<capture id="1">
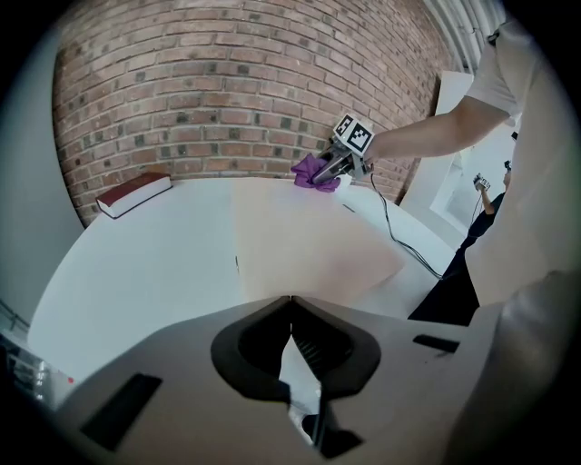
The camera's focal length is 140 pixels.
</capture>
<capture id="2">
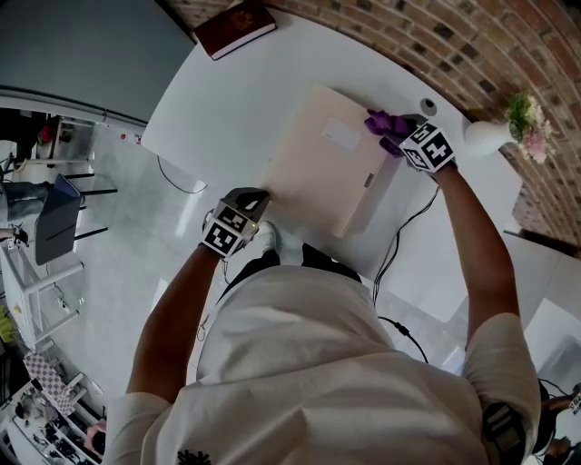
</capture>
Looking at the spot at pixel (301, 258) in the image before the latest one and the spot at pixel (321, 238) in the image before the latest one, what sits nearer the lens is the spot at pixel (301, 258) in the image before the latest one.
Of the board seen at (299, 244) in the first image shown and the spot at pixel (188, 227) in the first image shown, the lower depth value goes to the board seen at (299, 244) in the first image shown.
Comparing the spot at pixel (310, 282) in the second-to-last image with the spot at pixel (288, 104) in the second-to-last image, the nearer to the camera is the spot at pixel (310, 282) in the second-to-last image.
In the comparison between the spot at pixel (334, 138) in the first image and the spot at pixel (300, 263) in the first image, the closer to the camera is the spot at pixel (300, 263) in the first image.
